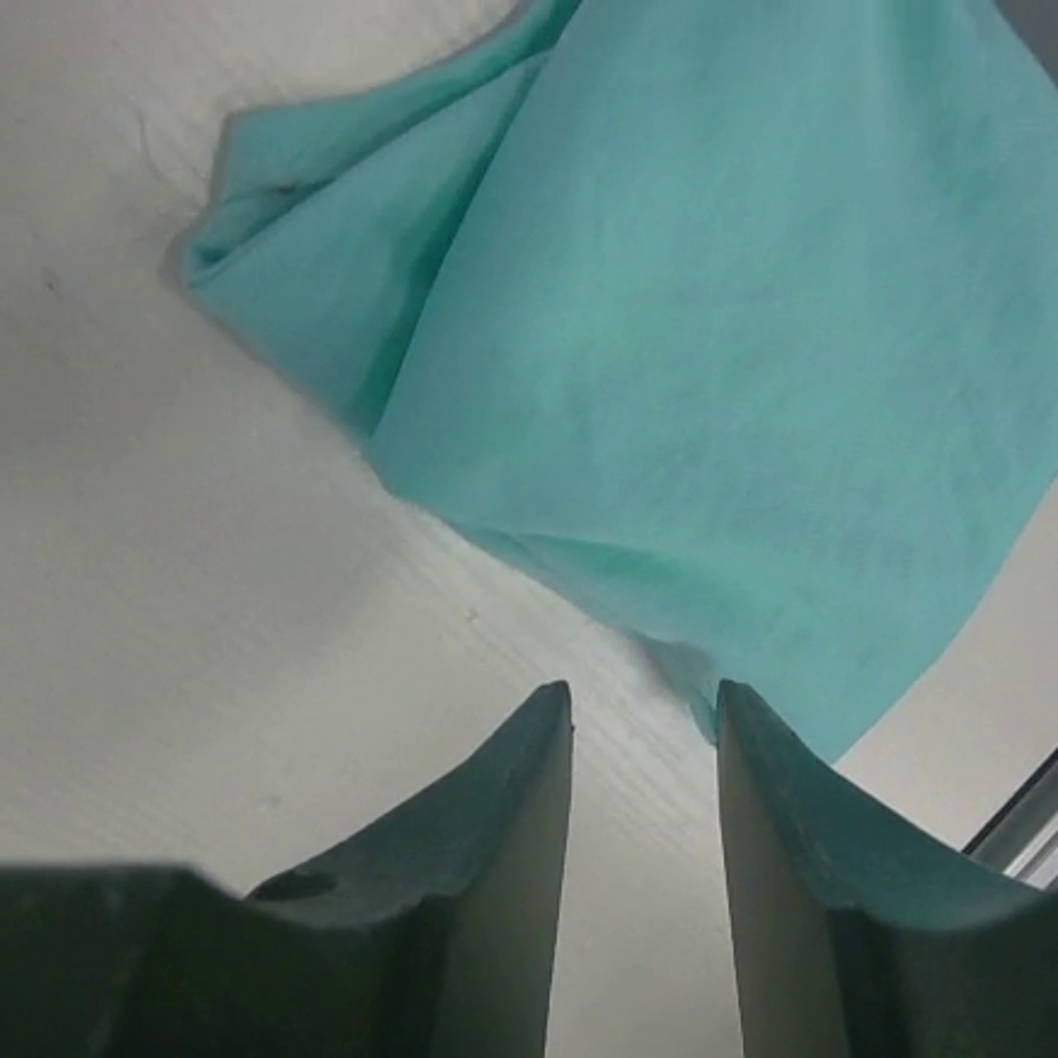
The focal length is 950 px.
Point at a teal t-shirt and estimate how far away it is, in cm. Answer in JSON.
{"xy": [768, 340], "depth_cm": 21.6}
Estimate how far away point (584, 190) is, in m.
0.19
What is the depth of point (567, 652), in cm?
27.0
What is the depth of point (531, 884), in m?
0.10
